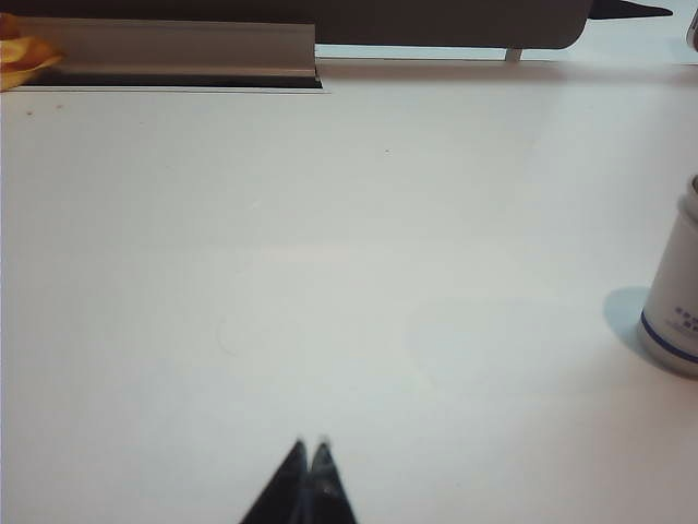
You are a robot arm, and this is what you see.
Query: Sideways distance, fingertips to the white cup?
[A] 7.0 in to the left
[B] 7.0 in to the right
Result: [B]
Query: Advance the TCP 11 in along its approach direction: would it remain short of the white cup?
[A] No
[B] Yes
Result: [A]
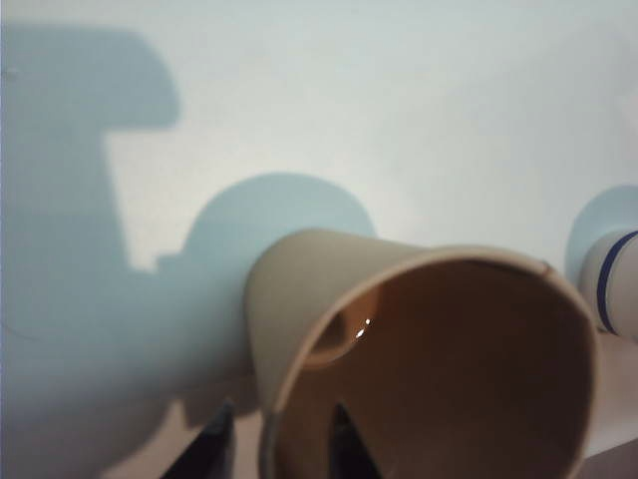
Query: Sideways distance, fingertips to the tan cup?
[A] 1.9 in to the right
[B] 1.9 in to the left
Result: [A]
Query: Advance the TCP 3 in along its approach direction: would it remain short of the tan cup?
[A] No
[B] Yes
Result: [A]
